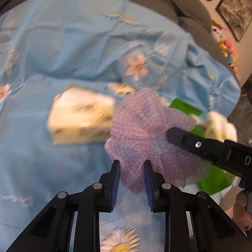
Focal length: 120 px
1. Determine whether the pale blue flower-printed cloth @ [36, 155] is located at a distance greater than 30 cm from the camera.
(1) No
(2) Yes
(1) No
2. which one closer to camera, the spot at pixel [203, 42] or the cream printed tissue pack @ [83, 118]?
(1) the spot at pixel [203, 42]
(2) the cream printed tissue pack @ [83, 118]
(2) the cream printed tissue pack @ [83, 118]
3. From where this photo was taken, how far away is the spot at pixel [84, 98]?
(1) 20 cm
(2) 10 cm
(1) 20 cm
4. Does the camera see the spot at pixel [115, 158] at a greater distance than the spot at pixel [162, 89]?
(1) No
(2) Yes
(1) No
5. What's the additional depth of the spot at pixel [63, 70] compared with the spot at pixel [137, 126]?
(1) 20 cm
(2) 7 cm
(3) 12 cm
(1) 20 cm
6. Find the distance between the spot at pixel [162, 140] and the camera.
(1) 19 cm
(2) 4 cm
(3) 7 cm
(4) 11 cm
(4) 11 cm
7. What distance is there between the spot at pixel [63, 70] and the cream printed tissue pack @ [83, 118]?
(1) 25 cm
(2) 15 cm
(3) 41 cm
(1) 25 cm
